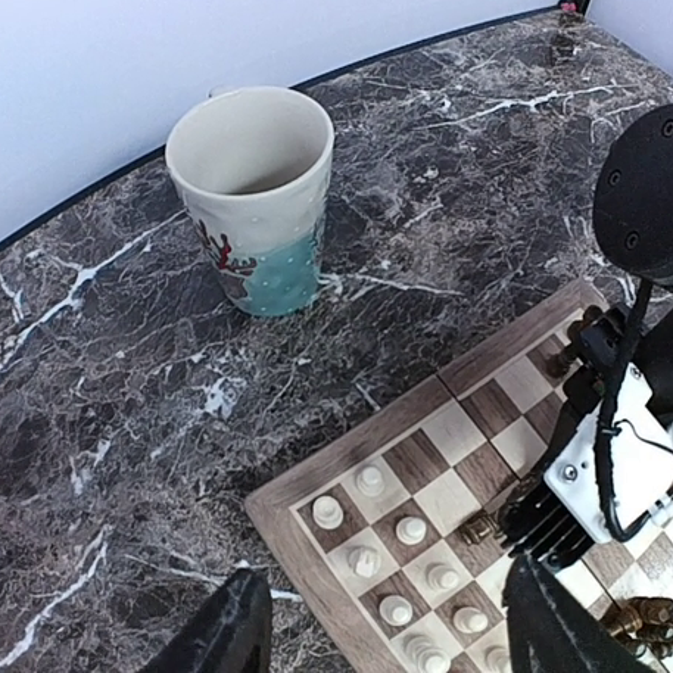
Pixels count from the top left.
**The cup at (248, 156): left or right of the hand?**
left

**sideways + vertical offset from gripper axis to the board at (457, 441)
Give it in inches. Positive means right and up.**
(1.7, -3.9)

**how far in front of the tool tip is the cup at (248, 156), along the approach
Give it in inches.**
10.1

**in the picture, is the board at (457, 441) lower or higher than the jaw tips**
higher

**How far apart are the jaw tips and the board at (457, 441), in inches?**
8.3

